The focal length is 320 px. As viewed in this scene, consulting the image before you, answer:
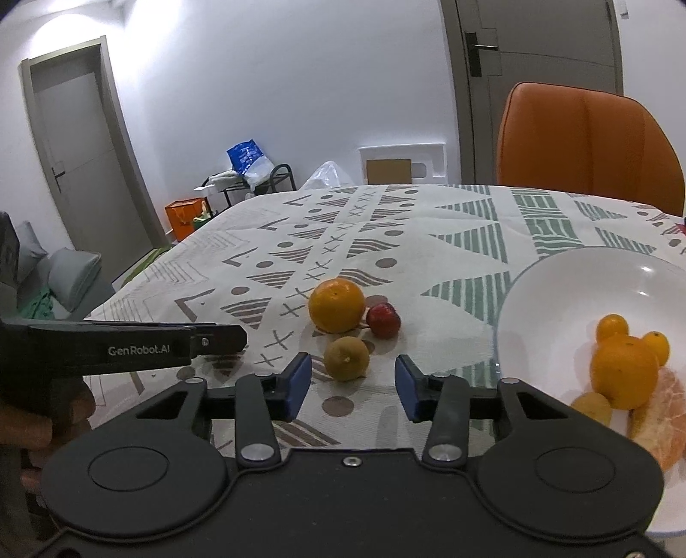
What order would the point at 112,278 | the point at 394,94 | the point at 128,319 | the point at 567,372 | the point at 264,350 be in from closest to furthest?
the point at 567,372 → the point at 264,350 → the point at 128,319 → the point at 394,94 → the point at 112,278

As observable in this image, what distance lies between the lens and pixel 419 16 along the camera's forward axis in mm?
1118

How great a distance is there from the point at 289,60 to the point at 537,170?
1566 mm

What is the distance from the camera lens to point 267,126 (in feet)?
5.761

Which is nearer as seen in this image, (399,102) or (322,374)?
(322,374)

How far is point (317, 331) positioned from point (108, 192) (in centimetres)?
273.5

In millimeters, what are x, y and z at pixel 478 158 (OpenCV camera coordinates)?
(644, -637, 1461)

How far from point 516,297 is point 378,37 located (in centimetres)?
164.4

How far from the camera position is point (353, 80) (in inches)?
56.70

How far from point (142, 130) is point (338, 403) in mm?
2881

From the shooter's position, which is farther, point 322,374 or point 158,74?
point 158,74

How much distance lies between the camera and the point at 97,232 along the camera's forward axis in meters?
1.915

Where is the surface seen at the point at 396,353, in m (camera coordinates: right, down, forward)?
(0.028, 0.045, 0.201)

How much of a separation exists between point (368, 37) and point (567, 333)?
168.0 centimetres

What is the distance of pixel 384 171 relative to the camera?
5.395ft

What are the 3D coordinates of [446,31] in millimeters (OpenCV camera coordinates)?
(449, -1200, 1122)

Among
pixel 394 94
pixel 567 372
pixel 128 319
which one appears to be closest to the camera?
pixel 567 372

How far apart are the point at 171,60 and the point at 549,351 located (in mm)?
2611

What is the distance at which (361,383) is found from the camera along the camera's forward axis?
0.189m

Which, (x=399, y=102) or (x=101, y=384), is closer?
(x=101, y=384)

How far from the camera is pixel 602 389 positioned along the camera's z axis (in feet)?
0.405

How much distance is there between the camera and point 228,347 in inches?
7.58

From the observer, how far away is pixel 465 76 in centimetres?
123.8
